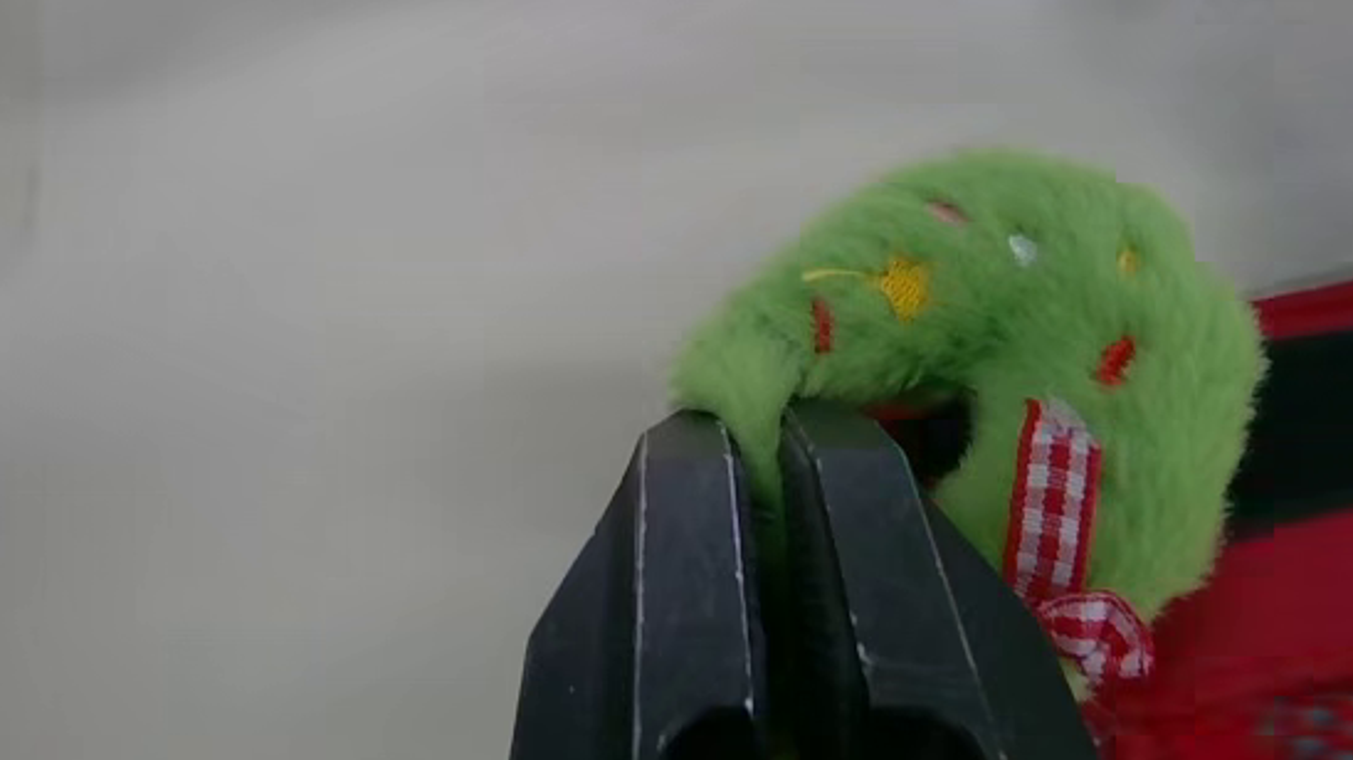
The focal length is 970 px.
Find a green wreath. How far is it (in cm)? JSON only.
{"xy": [1011, 317], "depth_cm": 9.9}
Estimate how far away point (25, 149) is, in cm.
14.0
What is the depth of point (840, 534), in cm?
6.7
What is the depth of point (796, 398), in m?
0.096
